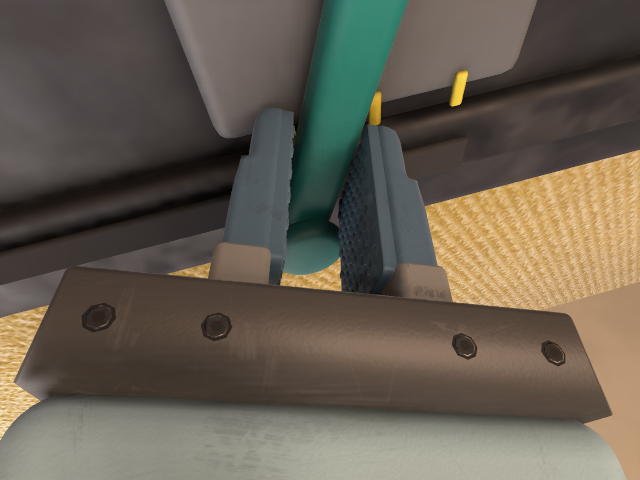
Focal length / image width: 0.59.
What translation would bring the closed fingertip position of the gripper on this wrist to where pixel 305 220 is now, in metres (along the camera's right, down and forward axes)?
(-0.005, 0.019, 0.006)

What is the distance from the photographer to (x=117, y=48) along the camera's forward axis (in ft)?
0.357

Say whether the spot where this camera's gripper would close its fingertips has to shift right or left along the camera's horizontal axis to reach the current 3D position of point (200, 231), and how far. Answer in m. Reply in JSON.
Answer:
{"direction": "left", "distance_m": 0.046}

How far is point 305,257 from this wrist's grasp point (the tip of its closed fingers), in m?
0.034

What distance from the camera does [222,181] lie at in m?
0.142

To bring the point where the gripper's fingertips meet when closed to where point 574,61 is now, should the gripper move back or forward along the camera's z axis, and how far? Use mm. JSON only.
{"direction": "forward", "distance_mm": 24}

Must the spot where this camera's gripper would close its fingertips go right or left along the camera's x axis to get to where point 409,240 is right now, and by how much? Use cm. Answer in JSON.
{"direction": "right", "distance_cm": 2.1}

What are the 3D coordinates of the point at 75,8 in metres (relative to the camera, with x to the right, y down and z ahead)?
(-0.063, -0.060, 0.099)

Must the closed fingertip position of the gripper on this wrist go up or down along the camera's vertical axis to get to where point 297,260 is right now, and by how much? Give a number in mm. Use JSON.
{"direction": "down", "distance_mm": 33}

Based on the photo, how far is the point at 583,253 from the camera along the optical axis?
427mm

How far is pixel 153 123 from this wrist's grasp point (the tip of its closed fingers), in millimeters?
57

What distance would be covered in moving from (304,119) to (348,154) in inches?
0.69

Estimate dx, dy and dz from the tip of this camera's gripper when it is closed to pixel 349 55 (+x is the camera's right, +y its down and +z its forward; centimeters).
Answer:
(0.7, -1.9, -3.6)

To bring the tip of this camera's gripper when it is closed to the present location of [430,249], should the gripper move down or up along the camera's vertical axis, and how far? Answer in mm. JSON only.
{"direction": "down", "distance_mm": 28}

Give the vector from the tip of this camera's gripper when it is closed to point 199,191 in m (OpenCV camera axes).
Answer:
(-0.044, 0.007, 0.014)

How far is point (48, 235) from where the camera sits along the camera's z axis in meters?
0.141

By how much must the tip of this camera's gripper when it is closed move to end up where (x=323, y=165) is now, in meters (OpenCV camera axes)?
(0.001, 0.003, -0.011)

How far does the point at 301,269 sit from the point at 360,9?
0.292 feet

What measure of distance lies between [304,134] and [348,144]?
0.53 inches

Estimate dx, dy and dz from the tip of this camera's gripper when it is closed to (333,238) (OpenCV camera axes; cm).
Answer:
(0.5, 2.5, 0.8)
